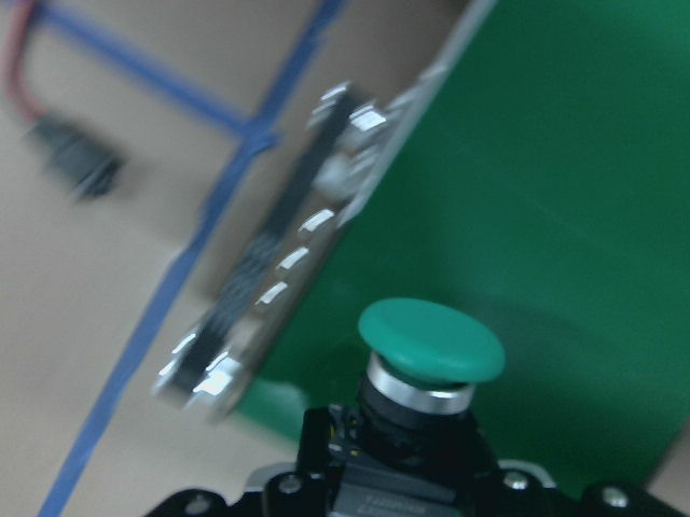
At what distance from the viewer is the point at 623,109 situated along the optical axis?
0.163m

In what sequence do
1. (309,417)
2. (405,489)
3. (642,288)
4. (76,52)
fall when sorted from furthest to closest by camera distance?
1. (76,52)
2. (642,288)
3. (309,417)
4. (405,489)

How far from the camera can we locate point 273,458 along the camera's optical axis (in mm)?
256

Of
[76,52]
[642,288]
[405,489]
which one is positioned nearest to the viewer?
[405,489]

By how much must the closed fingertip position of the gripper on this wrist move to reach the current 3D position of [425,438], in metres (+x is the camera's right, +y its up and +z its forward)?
(0.007, 0.013, -0.035)

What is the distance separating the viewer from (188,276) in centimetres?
23.6

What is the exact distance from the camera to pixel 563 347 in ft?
0.571

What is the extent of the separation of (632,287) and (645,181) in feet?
0.118

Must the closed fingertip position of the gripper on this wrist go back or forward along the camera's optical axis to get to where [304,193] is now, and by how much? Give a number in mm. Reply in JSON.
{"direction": "forward", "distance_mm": 25}

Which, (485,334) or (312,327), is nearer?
(485,334)

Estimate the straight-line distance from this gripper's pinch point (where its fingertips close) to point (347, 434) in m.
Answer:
0.034

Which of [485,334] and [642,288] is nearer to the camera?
[485,334]

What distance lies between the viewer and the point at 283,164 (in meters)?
0.230

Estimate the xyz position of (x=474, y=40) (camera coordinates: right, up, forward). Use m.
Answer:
(0.040, 0.069, 0.156)

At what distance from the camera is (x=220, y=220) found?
233mm

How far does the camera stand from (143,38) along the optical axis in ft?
0.709

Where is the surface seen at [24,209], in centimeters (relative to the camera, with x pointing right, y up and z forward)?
(-14.6, 2.3, 22.5)

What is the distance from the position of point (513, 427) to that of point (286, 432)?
8.1 cm

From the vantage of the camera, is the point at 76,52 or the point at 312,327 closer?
the point at 312,327

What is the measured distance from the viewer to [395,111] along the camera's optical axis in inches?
6.45

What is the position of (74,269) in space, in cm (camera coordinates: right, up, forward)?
(-12.6, -0.4, 23.1)

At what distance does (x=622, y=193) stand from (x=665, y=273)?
0.107 feet

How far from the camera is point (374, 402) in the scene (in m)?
0.129

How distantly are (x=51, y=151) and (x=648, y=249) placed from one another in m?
0.238

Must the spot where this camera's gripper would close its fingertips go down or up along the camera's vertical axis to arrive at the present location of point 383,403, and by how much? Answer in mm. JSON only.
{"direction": "up", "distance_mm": 21}

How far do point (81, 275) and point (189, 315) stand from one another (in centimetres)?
5.2

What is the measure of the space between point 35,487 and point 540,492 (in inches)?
9.91
